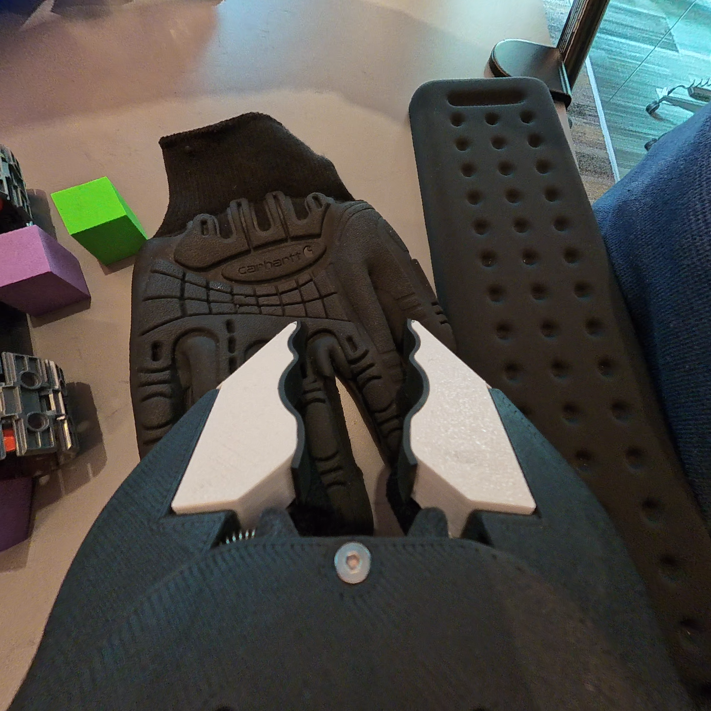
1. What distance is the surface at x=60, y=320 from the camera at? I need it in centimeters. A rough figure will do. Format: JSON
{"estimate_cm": 15}
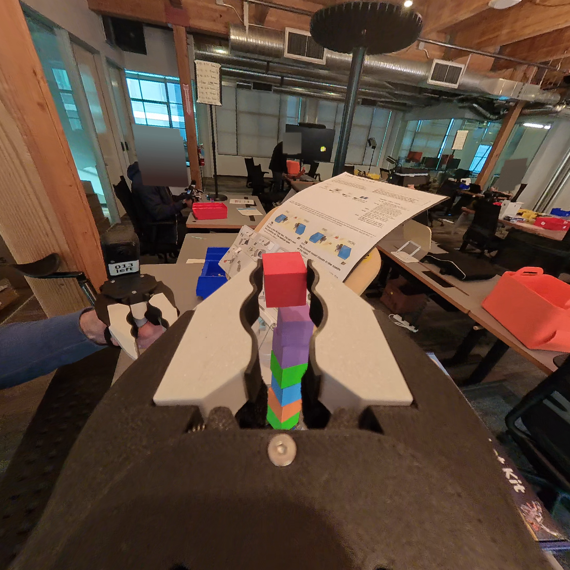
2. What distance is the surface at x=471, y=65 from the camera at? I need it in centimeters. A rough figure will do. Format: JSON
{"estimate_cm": 456}
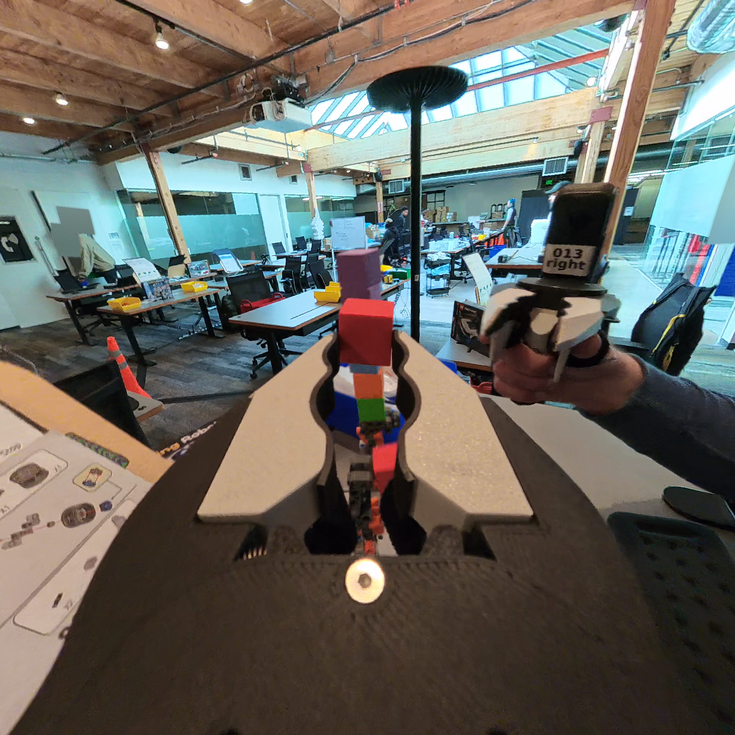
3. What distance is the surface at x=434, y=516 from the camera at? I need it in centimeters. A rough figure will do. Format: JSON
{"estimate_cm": 7}
